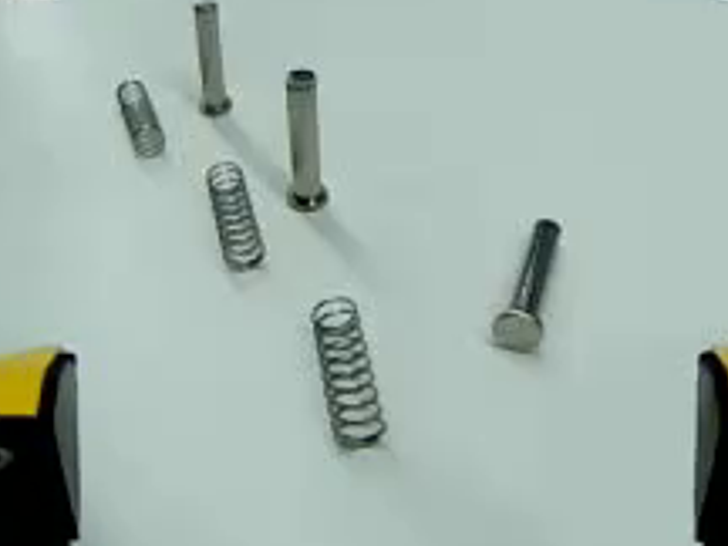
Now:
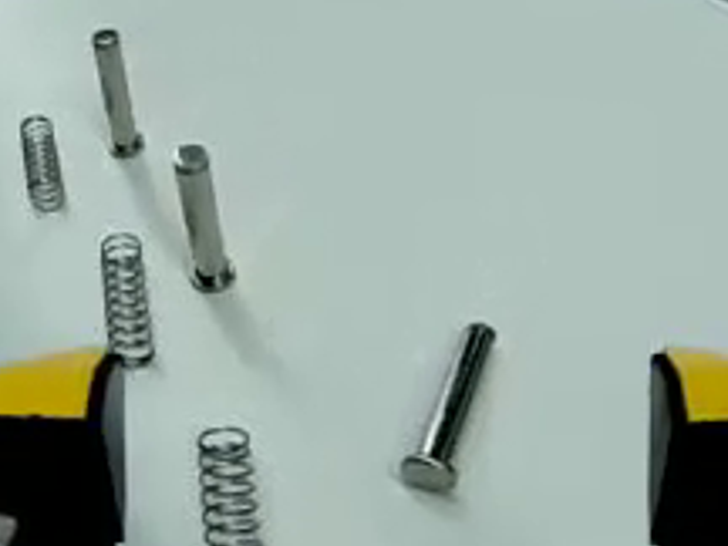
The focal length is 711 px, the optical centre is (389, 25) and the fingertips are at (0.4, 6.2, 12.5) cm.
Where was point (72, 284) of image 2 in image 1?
[178, 211]
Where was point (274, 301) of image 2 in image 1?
[365, 216]
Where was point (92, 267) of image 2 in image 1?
[198, 196]
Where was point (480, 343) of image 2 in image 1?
[550, 236]
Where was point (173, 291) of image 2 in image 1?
[273, 211]
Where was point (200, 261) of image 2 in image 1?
[298, 185]
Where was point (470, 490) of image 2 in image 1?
[551, 349]
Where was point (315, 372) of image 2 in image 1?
[403, 272]
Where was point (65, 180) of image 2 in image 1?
[164, 130]
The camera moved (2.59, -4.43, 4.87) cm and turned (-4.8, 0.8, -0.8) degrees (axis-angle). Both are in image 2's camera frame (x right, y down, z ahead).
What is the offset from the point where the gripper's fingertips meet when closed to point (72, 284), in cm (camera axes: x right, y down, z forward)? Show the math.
Match in image 1: (178, 211)
Lens distortion: too large to triangulate
Estimated depth ≈ 23.1 cm
Right of the camera ≈ -11.7 cm
Down from the camera ≈ 9.5 cm
Offset = (right, down, depth) - fingertips = (-11.7, 9.5, 23.1) - (0.4, 6.2, 12.5) = (-12.1, 3.3, 10.6) cm
Is that point where the fingertips would close? no
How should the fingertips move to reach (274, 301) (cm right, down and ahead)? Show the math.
Match in image 1: (365, 216)
Lens distortion: too large to triangulate
Estimated depth ≈ 23.2 cm
Right of the camera ≈ -4.0 cm
Down from the camera ≈ 9.6 cm
Offset = (right, down, depth) - fingertips = (-4.0, 9.6, 23.2) - (0.4, 6.2, 12.5) = (-4.4, 3.4, 10.7) cm
Is that point where the fingertips would close? no
